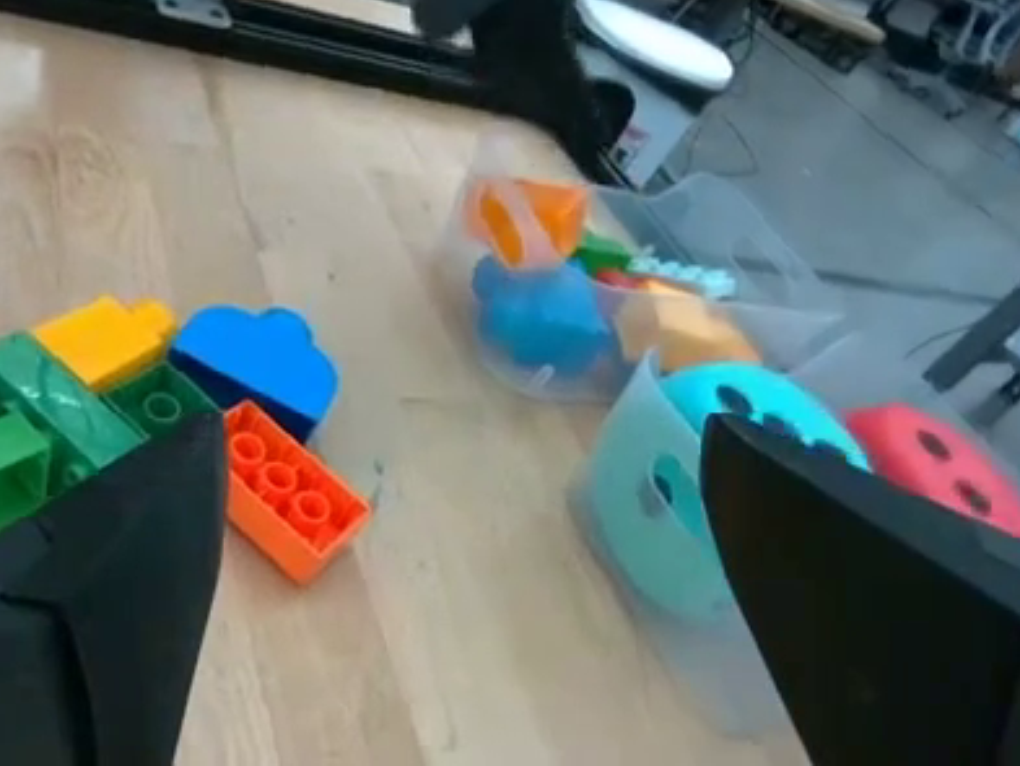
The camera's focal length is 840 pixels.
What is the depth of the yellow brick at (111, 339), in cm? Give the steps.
True size ≈ 4.6 cm
Edge pixels: (61, 363), (170, 313)
Size in pixels = sqrt((170 - 61)^2 + (363 - 313)^2) = 120 px
Depth = focal length * true size / size in pixels = 840 * 4.6 / 120 = 32.2 cm
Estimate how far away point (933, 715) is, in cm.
6.8
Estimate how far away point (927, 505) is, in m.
0.08
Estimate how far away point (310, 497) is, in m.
0.30
